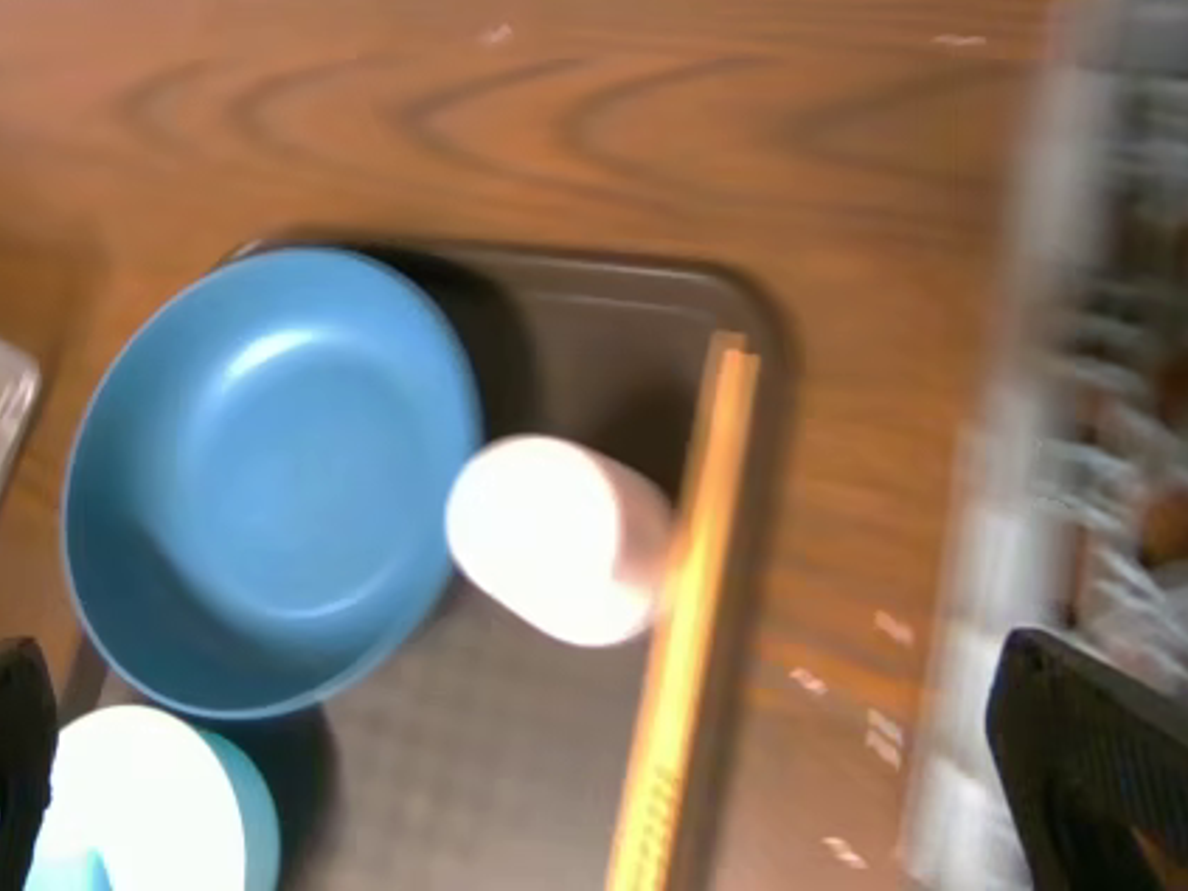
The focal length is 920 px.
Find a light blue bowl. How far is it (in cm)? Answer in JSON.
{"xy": [276, 439], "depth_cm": 44.2}
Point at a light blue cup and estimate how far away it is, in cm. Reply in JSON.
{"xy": [158, 822], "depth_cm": 39.0}
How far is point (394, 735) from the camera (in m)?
0.383
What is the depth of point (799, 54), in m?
0.425
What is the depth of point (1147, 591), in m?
0.305
